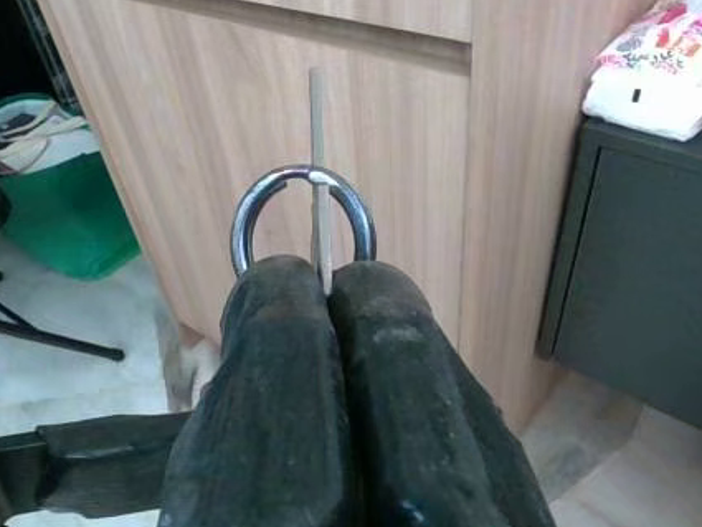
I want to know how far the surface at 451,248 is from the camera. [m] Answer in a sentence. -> The distance between the lens and the surface at 451,248 is 0.582 metres.
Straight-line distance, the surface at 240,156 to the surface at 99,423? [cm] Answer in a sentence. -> The vector from the surface at 240,156 to the surface at 99,423 has a length of 57.1 centimetres.
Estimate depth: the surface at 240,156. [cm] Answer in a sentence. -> The distance between the lens and the surface at 240,156 is 69.6 centimetres.
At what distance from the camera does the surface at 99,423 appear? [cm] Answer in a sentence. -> The distance from the camera to the surface at 99,423 is 14.9 centimetres.
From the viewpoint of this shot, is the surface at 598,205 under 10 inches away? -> Nope.
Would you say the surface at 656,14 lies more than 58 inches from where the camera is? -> Nope.
